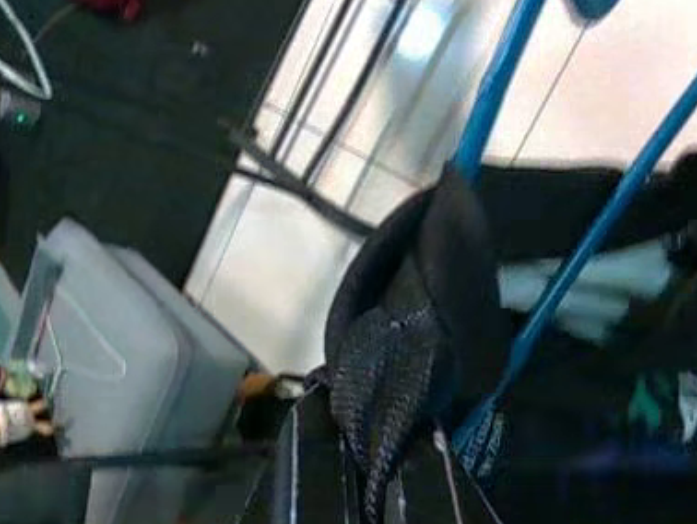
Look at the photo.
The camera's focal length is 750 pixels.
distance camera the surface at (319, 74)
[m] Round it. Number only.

1.4

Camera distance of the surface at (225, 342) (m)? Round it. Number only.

1.2

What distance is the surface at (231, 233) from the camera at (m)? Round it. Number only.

1.5

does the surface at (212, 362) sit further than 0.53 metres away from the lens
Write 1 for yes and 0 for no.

1

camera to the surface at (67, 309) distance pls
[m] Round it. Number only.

1.2

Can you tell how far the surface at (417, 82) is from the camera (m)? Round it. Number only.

1.3

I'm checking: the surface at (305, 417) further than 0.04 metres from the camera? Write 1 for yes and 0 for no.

1

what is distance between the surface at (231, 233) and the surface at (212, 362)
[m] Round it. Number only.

0.4

